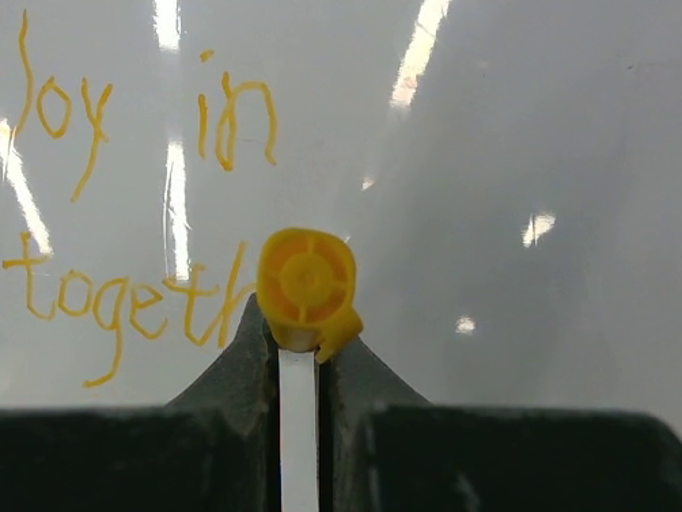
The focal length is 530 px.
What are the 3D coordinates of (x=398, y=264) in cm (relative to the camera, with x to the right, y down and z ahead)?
(2.1, 0.3, 20.2)

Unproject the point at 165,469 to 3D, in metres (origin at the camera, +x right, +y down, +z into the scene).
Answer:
(-0.013, 0.015, 0.037)

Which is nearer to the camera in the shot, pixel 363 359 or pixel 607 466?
pixel 607 466

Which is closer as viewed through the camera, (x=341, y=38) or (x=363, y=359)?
(x=363, y=359)

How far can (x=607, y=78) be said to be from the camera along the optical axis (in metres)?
0.171

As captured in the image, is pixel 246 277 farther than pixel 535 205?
Yes

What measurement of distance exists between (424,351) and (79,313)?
15.7 centimetres

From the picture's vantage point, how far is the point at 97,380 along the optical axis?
24.9 centimetres

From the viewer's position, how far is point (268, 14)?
0.185 meters

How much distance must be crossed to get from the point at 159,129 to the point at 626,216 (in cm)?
17.3

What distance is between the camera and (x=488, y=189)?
0.187 metres

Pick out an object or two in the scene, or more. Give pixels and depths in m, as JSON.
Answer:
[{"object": "whiteboard", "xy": [529, 121], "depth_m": 0.179}, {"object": "marker", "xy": [306, 280], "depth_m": 0.073}]

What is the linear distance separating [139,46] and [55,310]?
0.129 meters

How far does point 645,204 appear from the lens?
0.179 metres

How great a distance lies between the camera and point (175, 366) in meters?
0.237

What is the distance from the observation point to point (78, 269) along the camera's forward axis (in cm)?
23.4

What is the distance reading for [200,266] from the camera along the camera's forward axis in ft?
0.721
